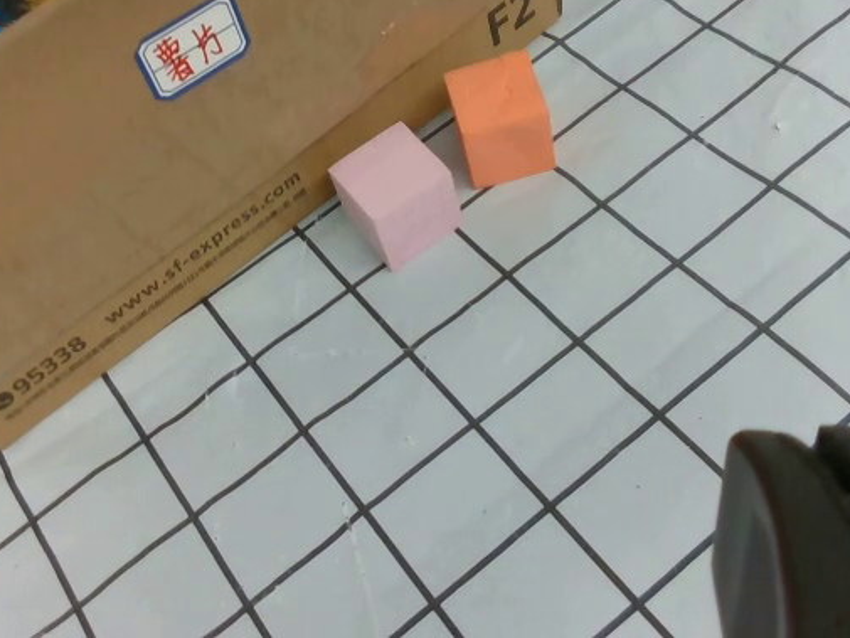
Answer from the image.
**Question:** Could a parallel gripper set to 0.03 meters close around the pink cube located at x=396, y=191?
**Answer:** no

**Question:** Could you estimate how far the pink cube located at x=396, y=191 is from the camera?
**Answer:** 38.3 centimeters

